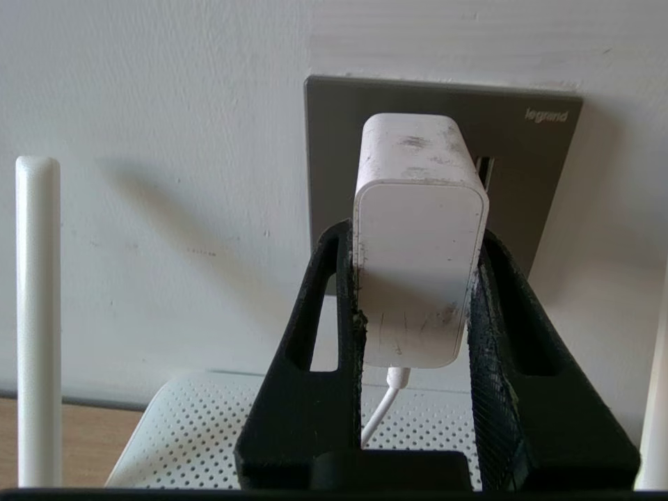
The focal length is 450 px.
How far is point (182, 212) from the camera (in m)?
0.176
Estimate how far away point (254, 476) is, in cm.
6.7
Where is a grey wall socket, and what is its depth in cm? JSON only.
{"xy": [536, 161], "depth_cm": 14.8}
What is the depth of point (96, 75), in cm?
15.0
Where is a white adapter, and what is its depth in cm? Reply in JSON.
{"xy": [419, 244], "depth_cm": 10.4}
